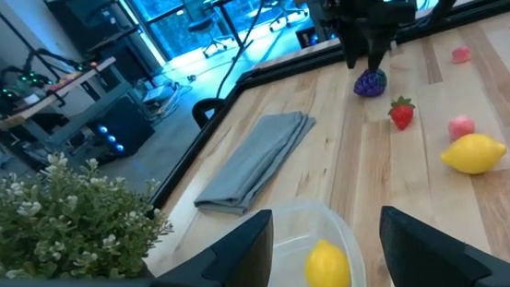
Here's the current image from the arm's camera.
Given the red strawberry at (401,111) and the container at (307,222), the object more distant from the gripper's fingertips is the red strawberry.
between the yellow fruit at (327,264) and the grey-blue cloth at (231,192), the one closer to the fingertips is the yellow fruit.
